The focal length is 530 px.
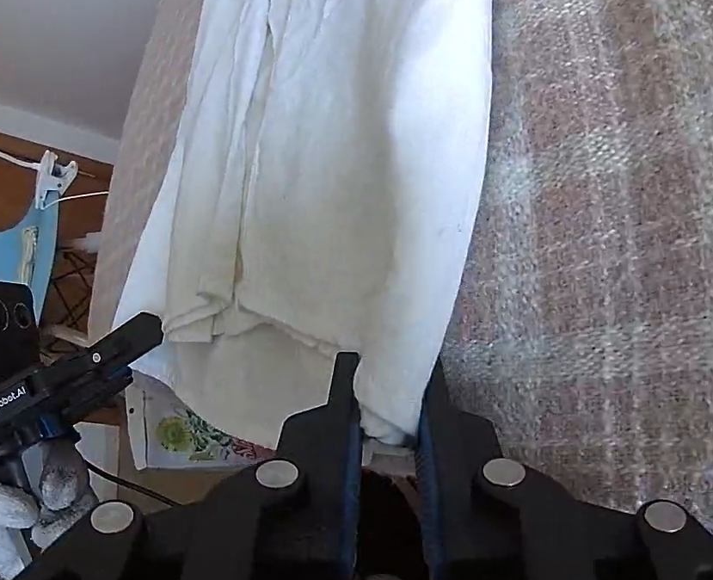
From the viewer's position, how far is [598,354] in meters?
0.093

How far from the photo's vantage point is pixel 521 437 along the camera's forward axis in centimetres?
10.4

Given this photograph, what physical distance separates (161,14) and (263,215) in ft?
2.053

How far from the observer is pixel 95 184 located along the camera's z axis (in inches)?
66.51

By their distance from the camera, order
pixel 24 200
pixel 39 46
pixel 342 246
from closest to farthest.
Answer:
pixel 342 246, pixel 39 46, pixel 24 200

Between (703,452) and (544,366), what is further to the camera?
(544,366)

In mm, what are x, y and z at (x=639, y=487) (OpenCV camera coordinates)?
(51, 37, 82)

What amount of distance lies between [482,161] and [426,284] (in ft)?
0.099

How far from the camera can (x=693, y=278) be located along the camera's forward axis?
0.079 meters

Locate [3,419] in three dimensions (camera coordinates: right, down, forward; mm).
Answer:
(-148, 58, 182)

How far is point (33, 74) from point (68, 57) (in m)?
0.191

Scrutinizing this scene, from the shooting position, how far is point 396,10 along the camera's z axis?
0.128 meters

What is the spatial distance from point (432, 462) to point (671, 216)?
0.061 meters

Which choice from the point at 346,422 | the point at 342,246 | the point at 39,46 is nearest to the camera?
the point at 346,422

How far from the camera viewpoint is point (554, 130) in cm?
10.6

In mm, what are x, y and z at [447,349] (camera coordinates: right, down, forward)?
(21, 14, 123)

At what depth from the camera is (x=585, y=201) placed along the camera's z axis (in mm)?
99

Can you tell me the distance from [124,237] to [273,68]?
341 millimetres

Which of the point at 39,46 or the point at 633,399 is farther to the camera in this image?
the point at 39,46

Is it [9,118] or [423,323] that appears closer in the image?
[423,323]

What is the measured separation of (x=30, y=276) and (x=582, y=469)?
1.061 metres

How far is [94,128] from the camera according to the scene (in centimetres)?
170.0

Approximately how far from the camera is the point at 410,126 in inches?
4.51
